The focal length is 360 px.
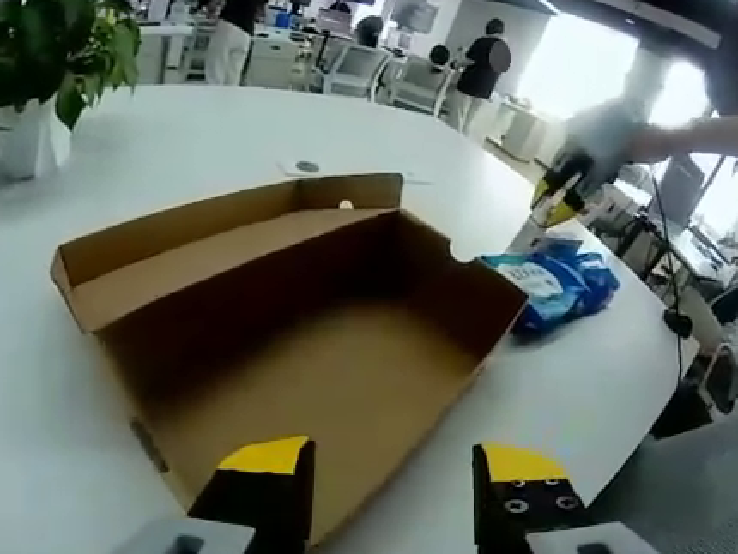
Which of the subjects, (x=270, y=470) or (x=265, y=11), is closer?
(x=270, y=470)

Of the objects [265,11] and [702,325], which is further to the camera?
[265,11]

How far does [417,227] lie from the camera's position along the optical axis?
34.0 cm

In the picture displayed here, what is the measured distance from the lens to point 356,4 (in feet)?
8.942

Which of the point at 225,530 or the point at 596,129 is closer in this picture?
the point at 225,530

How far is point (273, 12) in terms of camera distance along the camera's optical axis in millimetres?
3966

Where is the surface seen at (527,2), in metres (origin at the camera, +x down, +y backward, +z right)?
(-3.940, -3.676, 2.177)

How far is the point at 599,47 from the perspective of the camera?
10.446 feet

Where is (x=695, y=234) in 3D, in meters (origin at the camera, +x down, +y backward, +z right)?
(-0.212, -1.215, 1.584)

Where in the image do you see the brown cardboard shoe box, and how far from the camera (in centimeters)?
[292,328], 31.1 centimeters

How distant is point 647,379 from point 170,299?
0.579m

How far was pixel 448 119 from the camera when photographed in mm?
3237

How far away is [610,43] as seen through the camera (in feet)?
10.020

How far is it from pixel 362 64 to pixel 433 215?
2.394m

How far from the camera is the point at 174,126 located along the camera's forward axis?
0.590 m

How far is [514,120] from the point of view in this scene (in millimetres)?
3917

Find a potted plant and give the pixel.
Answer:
[36,62]

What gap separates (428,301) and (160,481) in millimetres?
286

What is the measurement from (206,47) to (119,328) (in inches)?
113.27
